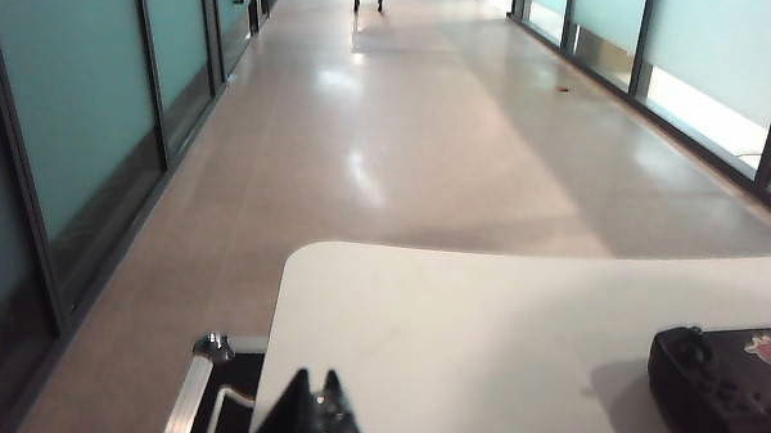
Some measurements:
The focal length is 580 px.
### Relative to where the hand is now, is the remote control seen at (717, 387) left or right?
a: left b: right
b

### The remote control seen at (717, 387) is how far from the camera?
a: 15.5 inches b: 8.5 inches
a

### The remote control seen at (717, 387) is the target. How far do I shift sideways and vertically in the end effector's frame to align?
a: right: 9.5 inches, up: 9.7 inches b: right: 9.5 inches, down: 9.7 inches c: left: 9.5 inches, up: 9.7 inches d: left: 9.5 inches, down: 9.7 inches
b

